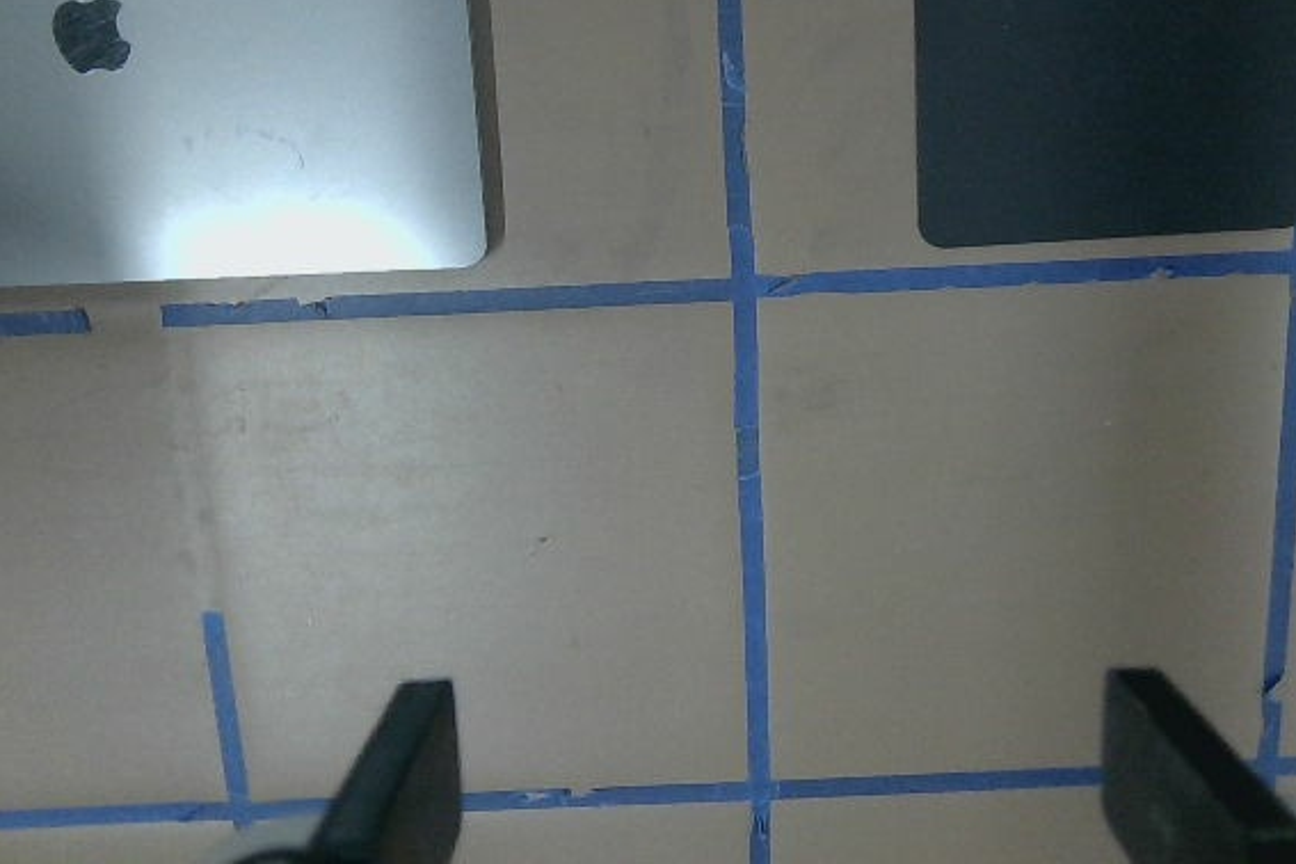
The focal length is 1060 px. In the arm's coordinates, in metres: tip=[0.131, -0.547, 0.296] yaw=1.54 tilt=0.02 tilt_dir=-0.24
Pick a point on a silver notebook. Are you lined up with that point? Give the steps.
Silver notebook: pixel (216, 24)
Going straight down, the gripper lands at: (727, 356)
Error right in the picture ≈ -0.202 m
Error up in the picture ≈ 0.142 m
Picture right, in the arm's axes = (cos(yaw), sin(yaw)) = (cos(1.54), sin(1.54)) = (0.031, 1.000)
Picture up, in the arm's axes = (-sin(yaw), cos(yaw)) = (-1.000, 0.031)
Move = error right * picture right + error up * picture up = -0.202 * (0.031, 1.000) + 0.142 * (-1.000, 0.031) = (-0.148, -0.198) m
New position = tip + move = (0.131, -0.547) + (-0.148, -0.198) = (-0.017, -0.745) m
Distance to move = sqrt((-0.148)^2 + (-0.198)^2) = 0.247 m
Lined up (within 0.02 m)? 0.247 >= 0.02, so no
